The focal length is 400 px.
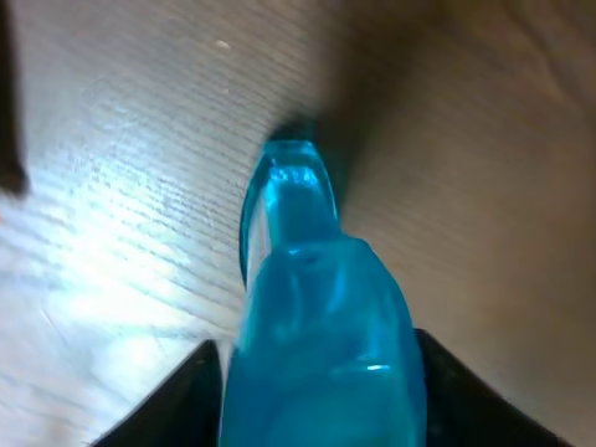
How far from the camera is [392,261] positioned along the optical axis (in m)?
0.208

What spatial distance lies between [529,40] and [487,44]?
2.0cm

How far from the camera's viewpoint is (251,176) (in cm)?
18.2

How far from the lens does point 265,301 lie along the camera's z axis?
70 millimetres

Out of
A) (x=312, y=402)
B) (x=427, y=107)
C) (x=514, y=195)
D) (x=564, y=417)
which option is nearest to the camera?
(x=312, y=402)

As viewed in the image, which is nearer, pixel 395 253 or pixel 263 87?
pixel 263 87

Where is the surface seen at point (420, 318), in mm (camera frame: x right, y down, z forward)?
(69, 53, 225)

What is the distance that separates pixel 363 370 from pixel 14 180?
17.6 centimetres

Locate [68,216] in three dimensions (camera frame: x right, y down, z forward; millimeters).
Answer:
(-103, -3, 182)

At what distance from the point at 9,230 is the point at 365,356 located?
0.184 m

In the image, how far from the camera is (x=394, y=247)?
205 mm

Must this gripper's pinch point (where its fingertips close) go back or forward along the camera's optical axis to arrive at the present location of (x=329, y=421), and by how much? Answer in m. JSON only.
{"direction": "back", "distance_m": 0.033}

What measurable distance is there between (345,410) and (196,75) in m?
0.144

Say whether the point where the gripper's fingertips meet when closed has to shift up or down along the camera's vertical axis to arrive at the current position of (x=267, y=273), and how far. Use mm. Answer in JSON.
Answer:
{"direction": "up", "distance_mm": 25}

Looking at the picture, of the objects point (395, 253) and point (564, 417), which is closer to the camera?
point (395, 253)

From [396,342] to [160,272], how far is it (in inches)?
6.03

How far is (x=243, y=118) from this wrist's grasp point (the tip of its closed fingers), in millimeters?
114

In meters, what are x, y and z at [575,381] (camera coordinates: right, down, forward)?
(0.183, 0.104, 0.260)

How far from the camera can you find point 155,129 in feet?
0.560

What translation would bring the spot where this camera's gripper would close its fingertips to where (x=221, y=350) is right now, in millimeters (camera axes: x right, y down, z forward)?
(-43, 35, 125)

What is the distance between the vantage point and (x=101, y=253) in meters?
0.190

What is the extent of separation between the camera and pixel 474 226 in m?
0.206

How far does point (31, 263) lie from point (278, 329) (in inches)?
6.78

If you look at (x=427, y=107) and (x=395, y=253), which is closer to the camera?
(x=427, y=107)

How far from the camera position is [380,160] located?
18.7 centimetres

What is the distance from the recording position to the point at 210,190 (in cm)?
18.4

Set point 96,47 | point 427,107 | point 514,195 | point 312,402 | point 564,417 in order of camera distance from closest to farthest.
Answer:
point 312,402 → point 96,47 → point 427,107 → point 514,195 → point 564,417
